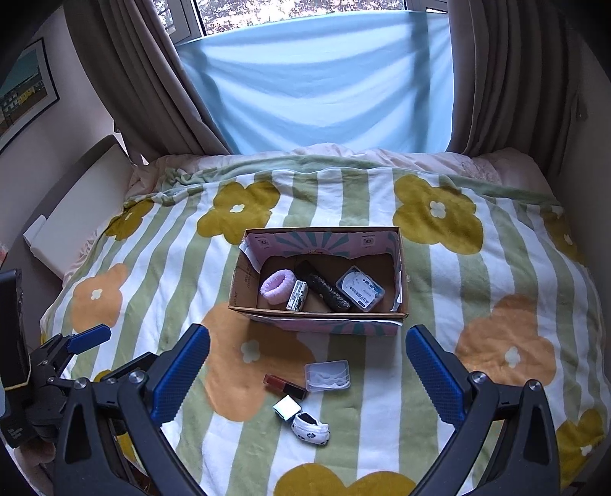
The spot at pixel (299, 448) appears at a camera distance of 11 inches.
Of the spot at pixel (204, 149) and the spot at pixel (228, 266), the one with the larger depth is the spot at pixel (204, 149).
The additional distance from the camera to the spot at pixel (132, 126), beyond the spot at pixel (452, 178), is 7 inches.
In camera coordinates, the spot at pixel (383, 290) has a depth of 15 inches.
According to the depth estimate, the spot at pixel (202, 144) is 32 inches from the camera.
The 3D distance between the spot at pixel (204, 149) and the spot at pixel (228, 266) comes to 25 inches.
